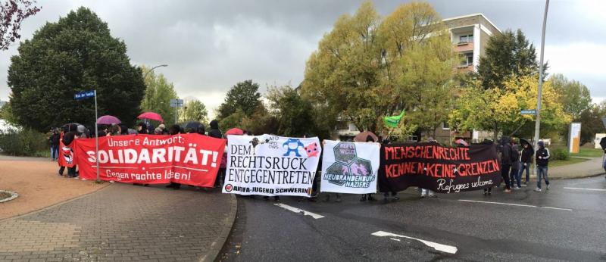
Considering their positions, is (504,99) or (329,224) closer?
(329,224)

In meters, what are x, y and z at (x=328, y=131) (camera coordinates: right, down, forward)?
(2.64, 0.04, 40.03)

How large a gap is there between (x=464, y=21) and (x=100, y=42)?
43868mm

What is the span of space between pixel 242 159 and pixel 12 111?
33.4m

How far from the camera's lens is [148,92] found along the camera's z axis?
184 ft

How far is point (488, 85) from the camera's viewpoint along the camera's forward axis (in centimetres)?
3969

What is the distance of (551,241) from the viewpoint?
241 inches

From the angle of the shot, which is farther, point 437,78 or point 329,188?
point 437,78

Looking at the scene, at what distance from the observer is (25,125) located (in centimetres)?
3291

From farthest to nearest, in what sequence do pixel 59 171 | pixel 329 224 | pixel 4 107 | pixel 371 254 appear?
pixel 4 107, pixel 59 171, pixel 329 224, pixel 371 254

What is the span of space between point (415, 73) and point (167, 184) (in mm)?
23971

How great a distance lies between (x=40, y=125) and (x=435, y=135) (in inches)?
1701

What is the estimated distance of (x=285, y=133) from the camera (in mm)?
38906

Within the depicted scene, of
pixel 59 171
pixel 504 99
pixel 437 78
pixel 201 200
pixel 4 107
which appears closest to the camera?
pixel 201 200

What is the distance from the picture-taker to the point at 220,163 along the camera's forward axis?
1060cm

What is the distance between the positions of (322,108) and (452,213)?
98.7ft

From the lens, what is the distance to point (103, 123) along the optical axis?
63.4 ft

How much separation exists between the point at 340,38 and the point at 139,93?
19.9 m

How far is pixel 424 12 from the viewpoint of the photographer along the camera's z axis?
120 feet

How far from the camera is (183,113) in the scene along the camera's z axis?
78.6 m

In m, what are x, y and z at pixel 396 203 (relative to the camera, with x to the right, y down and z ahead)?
(2.36, 1.82, 9.70)

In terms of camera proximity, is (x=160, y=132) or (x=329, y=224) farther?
(x=160, y=132)

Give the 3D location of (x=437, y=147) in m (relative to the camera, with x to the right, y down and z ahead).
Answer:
(3.74, 0.45, 10.69)
